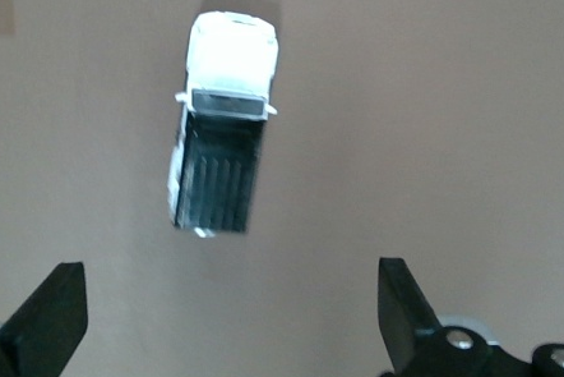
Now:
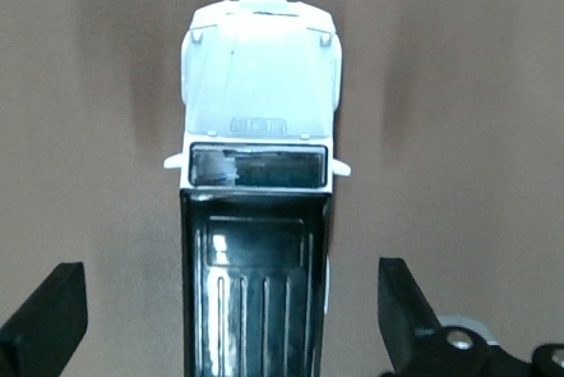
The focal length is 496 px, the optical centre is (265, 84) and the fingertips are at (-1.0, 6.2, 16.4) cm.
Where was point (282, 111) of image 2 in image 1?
[242, 76]
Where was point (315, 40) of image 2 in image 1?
[265, 39]
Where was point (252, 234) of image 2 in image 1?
[222, 137]
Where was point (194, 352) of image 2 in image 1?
[181, 198]
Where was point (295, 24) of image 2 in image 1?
[254, 30]
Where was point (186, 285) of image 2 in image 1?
[184, 161]
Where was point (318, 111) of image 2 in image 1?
[262, 78]
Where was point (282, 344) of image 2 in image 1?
[230, 199]
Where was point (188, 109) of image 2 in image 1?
[195, 69]
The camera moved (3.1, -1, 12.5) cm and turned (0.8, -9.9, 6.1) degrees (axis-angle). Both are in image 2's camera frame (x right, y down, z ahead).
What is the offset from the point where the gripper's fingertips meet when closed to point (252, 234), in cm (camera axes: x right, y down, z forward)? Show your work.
Same point in image 1: (222, 137)
Lens distortion: small
With the camera's turn undone = (222, 137) rotated by (-0.8, 9.9, -6.1) degrees = (314, 144)
Shift in y = 144 - 234 = -90 px
Pixels from centre = 144 - 84 = 60 px
Depth = (focal length · move down - pixels from centre · move ahead) / shift = (496 · (-1) - 60 · 12.5) / (-90) = (-496 - 750) / (-90) = -1246 / (-90) = 13.8 cm
Right of the camera = (x - centre x) · depth / focal length = (252 - 265) · 13.8 / 496 = -0.4 cm
Down from the camera = (y - centre y) · depth / focal length = (234 - 84) · 13.8 / 496 = 4.2 cm
Offset = (right, down, depth) - fingertips = (-0.4, 4.2, 13.8) - (-1.0, 6.2, 16.4) = (0.6, -2.0, -2.6) cm
Between the fingers? no
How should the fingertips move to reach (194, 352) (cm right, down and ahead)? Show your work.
Same point in image 1: (181, 198)
Lens distortion: small
With the camera's turn undone = (181, 198) rotated by (-0.8, 9.9, -6.1) degrees = (280, 208)
Shift in y = 208 - 352 = -144 px
Pixels from centre = 208 - 84 = 124 px
Depth = (focal length · move down - pixels from centre · move ahead) / shift = (496 · (-1) - 124 · 12.5) / (-144) = (-496 - 1550) / (-144) = -2046 / (-144) = 14.2 cm
Right of the camera = (x - centre x) · depth / focal length = (194 - 265) · 14.2 / 496 = -2.0 cm
Down from the camera = (y - centre y) · depth / focal length = (352 - 84) · 14.2 / 496 = 7.7 cm
Offset = (right, down, depth) - fingertips = (-2.0, 7.7, 14.2) - (-1.0, 6.2, 16.4) = (-1.0, 1.5, -2.2) cm
Between the fingers? maybe
